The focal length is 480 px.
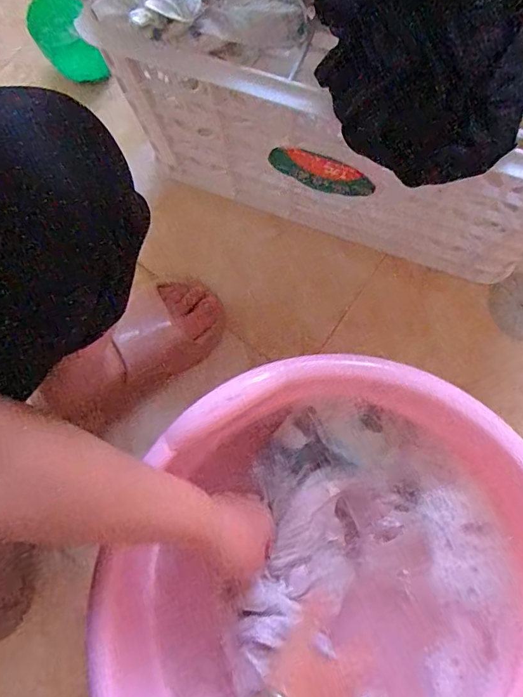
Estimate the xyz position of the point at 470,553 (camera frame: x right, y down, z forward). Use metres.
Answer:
(0.189, 0.173, 0.479)

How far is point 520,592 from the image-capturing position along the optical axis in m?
0.474

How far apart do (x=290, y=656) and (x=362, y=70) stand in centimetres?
51.1

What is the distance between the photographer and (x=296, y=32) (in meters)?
0.329

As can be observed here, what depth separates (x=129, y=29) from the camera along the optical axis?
31.4 cm

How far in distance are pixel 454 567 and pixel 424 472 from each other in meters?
0.082

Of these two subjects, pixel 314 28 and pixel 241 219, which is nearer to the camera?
pixel 314 28

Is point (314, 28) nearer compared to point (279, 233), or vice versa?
point (314, 28)

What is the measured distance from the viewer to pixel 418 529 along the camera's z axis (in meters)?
0.487

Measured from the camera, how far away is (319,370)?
0.433m

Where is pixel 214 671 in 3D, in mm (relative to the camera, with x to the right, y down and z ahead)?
(-41, 277, 506)

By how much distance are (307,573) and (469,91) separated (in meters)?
0.449

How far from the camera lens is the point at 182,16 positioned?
0.981ft

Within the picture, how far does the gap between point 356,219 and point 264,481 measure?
0.297 m

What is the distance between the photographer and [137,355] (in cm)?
55.2

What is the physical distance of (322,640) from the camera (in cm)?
50.6

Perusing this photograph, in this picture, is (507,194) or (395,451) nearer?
(507,194)

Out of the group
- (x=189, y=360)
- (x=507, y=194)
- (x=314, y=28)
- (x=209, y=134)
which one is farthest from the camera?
(x=189, y=360)

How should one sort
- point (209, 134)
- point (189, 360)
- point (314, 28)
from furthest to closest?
point (189, 360), point (209, 134), point (314, 28)

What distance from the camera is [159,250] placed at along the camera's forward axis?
0.582 metres

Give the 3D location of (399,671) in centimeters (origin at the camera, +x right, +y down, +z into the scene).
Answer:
(12.5, 27.4, 49.8)

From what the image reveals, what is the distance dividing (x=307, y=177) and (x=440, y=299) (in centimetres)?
22.0

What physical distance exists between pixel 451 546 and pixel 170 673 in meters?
0.276
